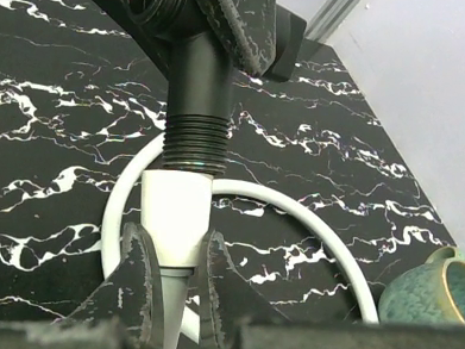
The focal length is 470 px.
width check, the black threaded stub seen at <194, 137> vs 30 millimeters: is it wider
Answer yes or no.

No

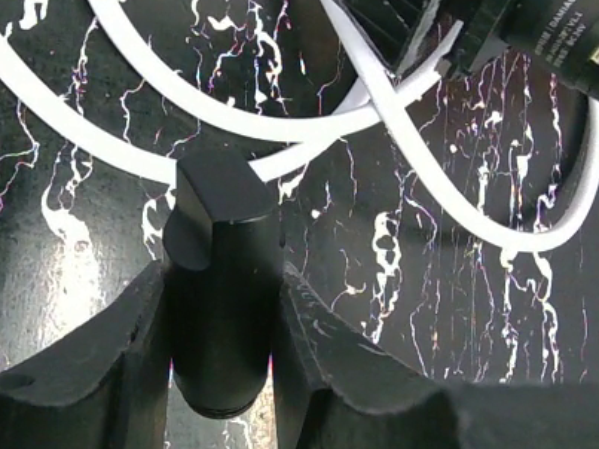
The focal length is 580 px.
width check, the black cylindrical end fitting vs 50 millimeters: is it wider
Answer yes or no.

No

